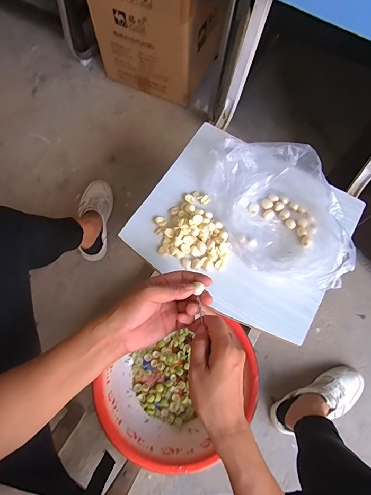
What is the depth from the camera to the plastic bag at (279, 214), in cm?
48.5
